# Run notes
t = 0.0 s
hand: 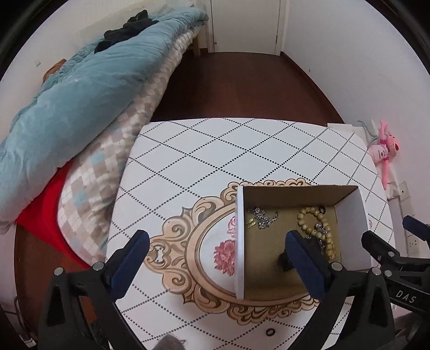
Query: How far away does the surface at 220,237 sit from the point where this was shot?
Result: 22 centimeters, roughly.
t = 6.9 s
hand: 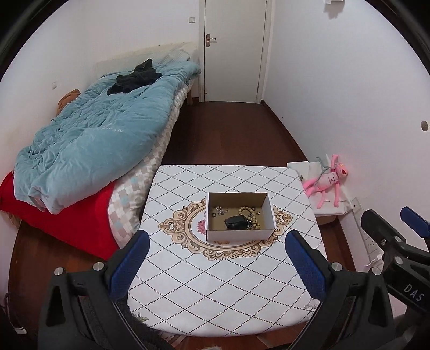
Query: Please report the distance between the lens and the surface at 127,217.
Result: Somewhere near 46 centimeters.
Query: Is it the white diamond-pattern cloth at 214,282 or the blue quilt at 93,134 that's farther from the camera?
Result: The more distant is the blue quilt.
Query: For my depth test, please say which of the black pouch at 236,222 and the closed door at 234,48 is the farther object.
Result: The closed door, I'd say.
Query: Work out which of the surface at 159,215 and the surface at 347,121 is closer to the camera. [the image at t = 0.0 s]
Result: The surface at 159,215.
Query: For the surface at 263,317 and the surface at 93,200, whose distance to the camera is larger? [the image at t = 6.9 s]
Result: Probably the surface at 93,200.
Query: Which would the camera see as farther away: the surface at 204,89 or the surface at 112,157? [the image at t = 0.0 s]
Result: The surface at 204,89, it's more distant.
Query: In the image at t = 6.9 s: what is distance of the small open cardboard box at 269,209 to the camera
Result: Estimated at 44 centimeters.
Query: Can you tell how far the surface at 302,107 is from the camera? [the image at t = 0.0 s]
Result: I'd say 103 centimeters.
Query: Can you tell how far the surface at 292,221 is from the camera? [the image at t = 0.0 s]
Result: Its depth is about 22 centimeters.
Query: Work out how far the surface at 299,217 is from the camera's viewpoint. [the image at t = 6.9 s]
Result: Depth: 48 centimeters.
